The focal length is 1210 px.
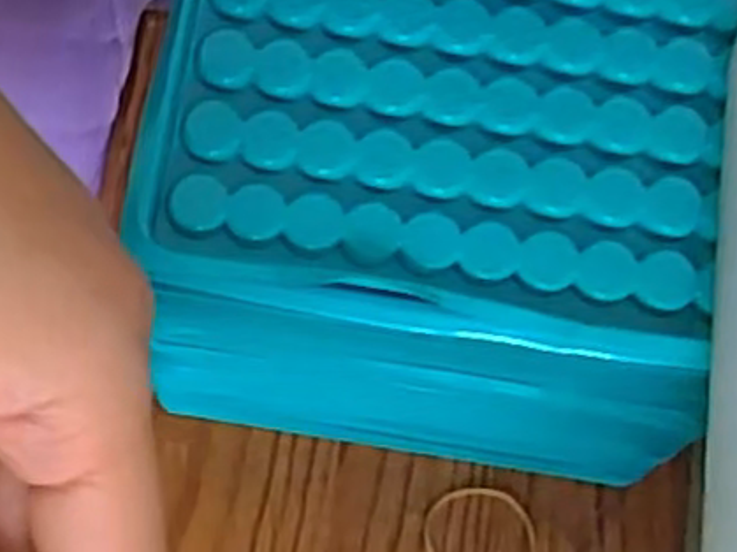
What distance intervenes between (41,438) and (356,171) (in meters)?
0.111

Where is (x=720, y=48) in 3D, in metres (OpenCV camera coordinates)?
(0.070, -0.046, 0.258)

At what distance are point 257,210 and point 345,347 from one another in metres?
0.039

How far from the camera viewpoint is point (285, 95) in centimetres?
24.4

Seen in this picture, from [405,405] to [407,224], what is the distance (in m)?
0.069

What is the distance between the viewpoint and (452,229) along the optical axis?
240 millimetres

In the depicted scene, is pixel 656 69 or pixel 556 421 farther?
pixel 556 421

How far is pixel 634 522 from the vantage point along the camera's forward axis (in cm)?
33.8

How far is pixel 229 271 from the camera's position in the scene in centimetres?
23.4

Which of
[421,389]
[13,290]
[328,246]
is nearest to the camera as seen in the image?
[13,290]

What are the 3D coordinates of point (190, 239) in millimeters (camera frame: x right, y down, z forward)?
(-35, -7, 235)

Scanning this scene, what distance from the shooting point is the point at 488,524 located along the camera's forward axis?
1.094ft

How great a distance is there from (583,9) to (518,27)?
14mm

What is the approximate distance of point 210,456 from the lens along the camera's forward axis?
0.334 m

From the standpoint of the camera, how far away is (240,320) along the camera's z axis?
9.92 inches

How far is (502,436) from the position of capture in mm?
305

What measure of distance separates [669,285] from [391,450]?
0.386 ft

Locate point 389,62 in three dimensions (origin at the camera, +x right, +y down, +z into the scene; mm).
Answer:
(4, -43, 247)

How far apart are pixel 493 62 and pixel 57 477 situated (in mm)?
139

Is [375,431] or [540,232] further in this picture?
[375,431]

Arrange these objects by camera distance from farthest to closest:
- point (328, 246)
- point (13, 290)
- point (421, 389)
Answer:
point (421, 389) → point (328, 246) → point (13, 290)

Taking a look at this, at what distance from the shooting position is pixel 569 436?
29.7cm

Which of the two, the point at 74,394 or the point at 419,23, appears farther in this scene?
the point at 419,23
